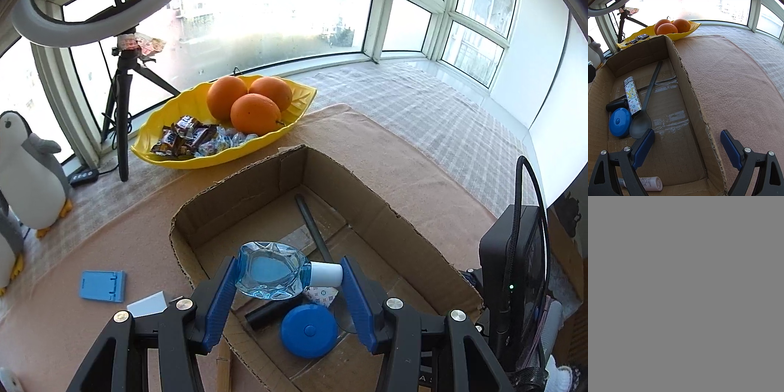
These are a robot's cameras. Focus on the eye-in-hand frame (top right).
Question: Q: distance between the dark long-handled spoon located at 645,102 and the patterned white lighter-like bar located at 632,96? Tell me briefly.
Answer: Looks like 26 mm.

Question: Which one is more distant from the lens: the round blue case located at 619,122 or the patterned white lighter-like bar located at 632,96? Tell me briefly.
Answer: It would be the patterned white lighter-like bar.

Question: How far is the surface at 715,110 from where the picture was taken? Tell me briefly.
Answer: Maybe 131 mm.

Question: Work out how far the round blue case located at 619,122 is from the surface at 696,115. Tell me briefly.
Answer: The distance is about 119 mm.

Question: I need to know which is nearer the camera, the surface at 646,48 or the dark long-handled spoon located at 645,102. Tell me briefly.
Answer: It looks like the dark long-handled spoon located at 645,102 is nearer.

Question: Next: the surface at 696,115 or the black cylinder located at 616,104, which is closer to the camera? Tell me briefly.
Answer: The surface at 696,115 is closer.

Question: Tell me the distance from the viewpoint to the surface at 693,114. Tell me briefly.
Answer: 91 mm.

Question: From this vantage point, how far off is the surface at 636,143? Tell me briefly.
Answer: 75 mm or so.

